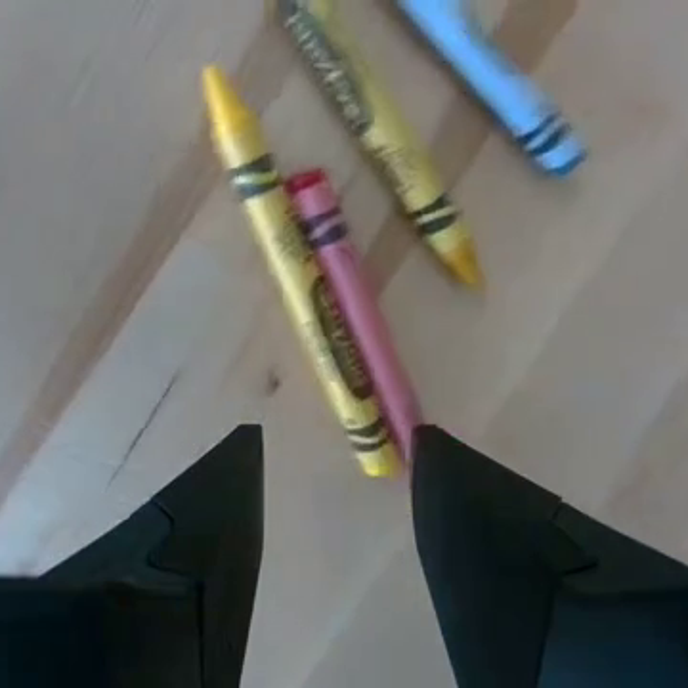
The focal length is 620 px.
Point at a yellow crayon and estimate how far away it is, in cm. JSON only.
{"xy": [310, 304], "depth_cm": 12.7}
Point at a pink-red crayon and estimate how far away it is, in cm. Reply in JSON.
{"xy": [314, 199], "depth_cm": 12.1}
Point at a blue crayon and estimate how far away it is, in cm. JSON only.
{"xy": [505, 88], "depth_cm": 12.7}
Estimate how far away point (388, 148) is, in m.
0.125
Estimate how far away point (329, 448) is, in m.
0.143
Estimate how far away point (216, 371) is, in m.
0.131
